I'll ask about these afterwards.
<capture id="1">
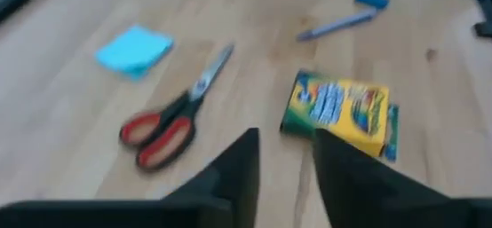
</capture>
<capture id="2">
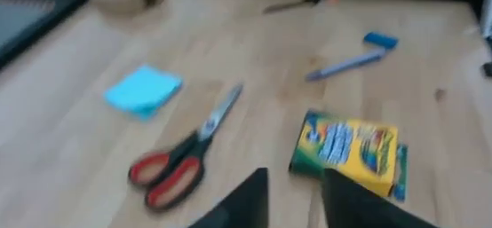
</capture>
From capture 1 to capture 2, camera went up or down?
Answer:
up
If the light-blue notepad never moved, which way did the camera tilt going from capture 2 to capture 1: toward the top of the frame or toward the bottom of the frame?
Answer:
toward the bottom of the frame
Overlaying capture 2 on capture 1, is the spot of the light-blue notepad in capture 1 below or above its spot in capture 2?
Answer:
above
